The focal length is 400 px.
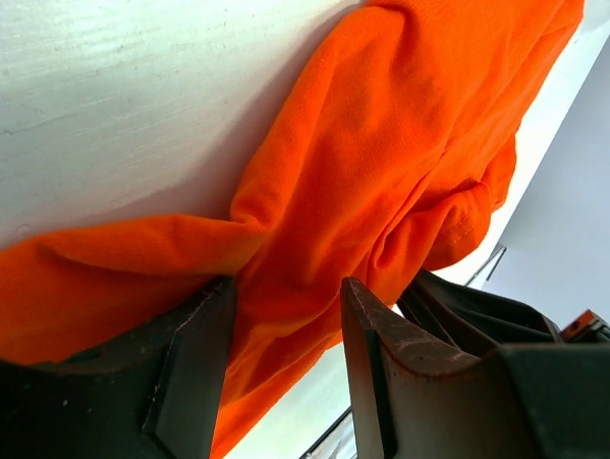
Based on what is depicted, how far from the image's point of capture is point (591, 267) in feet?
2.028

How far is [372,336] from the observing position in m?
0.088

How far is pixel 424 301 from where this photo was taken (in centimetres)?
20.1

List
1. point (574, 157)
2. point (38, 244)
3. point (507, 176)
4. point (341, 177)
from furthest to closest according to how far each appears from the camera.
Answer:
point (574, 157), point (507, 176), point (341, 177), point (38, 244)

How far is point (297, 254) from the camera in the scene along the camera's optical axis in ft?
0.483

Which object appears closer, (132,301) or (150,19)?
(150,19)

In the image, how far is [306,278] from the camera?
15.1 cm

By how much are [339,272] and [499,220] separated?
45.4 centimetres

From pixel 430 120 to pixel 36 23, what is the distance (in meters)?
0.122

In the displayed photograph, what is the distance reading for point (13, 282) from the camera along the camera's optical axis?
8.7 cm

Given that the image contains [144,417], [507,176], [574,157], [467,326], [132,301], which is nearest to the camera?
[144,417]

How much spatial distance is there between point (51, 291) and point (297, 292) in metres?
0.083

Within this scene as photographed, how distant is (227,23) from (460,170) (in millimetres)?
161

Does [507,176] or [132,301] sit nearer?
[132,301]

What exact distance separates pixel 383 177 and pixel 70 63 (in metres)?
0.104

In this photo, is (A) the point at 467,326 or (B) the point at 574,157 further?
(B) the point at 574,157

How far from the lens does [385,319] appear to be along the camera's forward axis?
0.099m

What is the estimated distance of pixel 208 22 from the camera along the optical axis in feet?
0.304

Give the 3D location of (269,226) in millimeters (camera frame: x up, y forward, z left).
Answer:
(1, 125, 11)

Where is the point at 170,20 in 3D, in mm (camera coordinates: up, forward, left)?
(45, 86, 29)

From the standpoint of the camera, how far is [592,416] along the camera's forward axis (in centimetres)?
3.1

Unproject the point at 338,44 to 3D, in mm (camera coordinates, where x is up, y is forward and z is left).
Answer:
(55, 120, -10)

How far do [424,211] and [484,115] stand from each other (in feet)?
0.175
